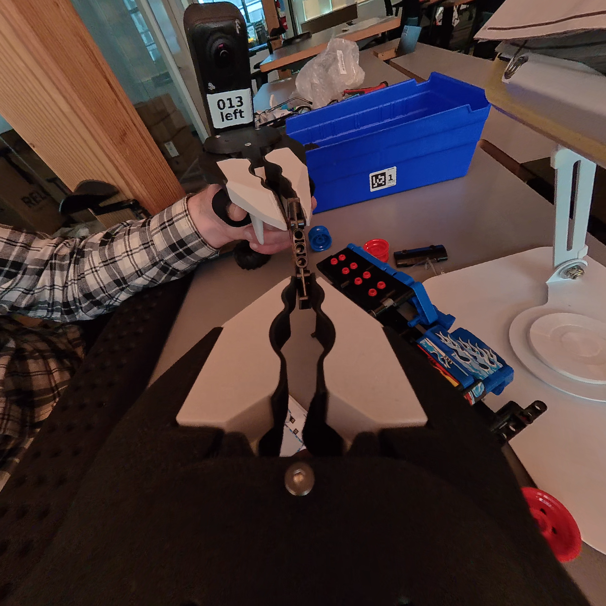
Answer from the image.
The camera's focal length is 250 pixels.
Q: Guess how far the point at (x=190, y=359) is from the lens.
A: Around 8.1 centimeters
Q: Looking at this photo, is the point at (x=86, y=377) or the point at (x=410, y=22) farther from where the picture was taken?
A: The point at (x=410, y=22)
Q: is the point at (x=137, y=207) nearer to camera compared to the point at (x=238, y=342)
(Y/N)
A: N
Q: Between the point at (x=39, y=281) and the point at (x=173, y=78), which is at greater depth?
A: The point at (x=173, y=78)
